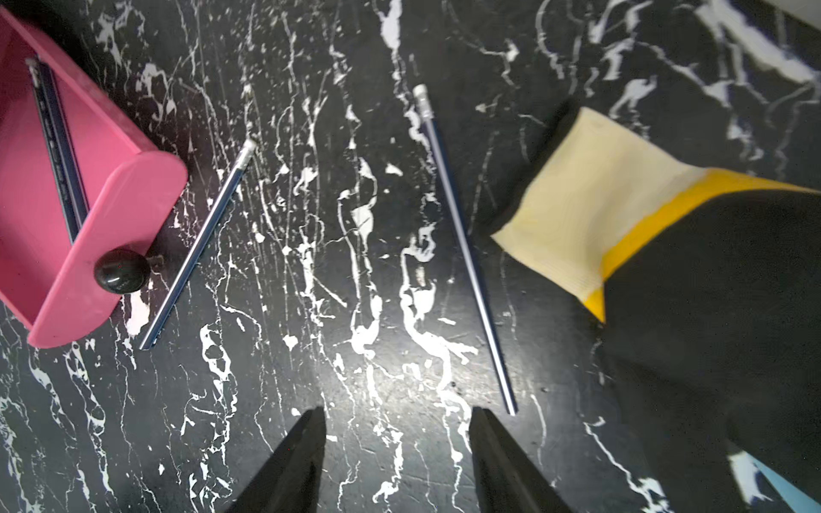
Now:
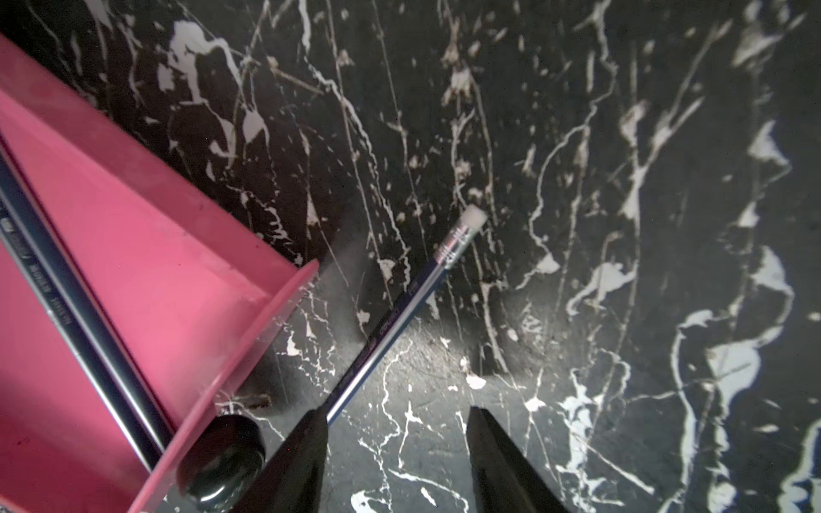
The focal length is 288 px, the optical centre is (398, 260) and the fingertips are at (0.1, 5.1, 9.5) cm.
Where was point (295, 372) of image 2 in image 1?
[176, 238]
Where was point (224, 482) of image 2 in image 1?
[119, 276]
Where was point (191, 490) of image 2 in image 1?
[101, 274]
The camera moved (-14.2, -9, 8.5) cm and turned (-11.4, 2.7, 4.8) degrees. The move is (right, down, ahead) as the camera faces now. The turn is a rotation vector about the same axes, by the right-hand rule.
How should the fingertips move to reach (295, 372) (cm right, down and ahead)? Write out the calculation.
In image 1: (176, 238)
Lens distortion: small
Without the rotation = (176, 238) rotated by (11.4, -2.7, -4.8) degrees = (143, 198)
Parallax in y = 198 - 372 = -174 px
Pixels from centre = 198 - 260 = -62 px
Depth = (focal length * move down - pixels from centre * move ahead) / parallax = (288 * (-9) - (-62) * 8.5) / (-174) = (-2592 - (-527)) / (-174) = -2065 / (-174) = 11.9 cm
Right of the camera ~ -4.2 cm
Down from the camera ~ 4.3 cm
Offset = (right, down, depth) - fingertips = (-4.2, 4.3, 11.9) - (0.1, 5.1, 9.5) = (-4.3, -0.8, 2.4) cm
If I closed now, would that point be between the fingertips? no
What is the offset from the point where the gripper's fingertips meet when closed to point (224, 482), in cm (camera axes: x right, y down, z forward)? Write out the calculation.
In image 1: (119, 276)
Lens distortion: small
Without the rotation = (119, 276) rotated by (11.4, -2.7, -4.8) degrees = (91, 243)
Parallax in y = 243 - 482 = -239 px
Pixels from centre = 243 - 260 = -17 px
Depth = (focal length * move down - pixels from centre * move ahead) / parallax = (288 * (-9) - (-17) * 8.5) / (-239) = (-2592 - (-144.5)) / (-239) = -2447.5 / (-239) = 10.2 cm
Right of the camera ~ -6.1 cm
Down from the camera ~ 7.4 cm
Offset = (right, down, depth) - fingertips = (-6.1, 7.4, 10.2) - (0.1, 5.1, 9.5) = (-6.2, 2.3, 0.7) cm
If I closed now, would that point be between the fingertips? no
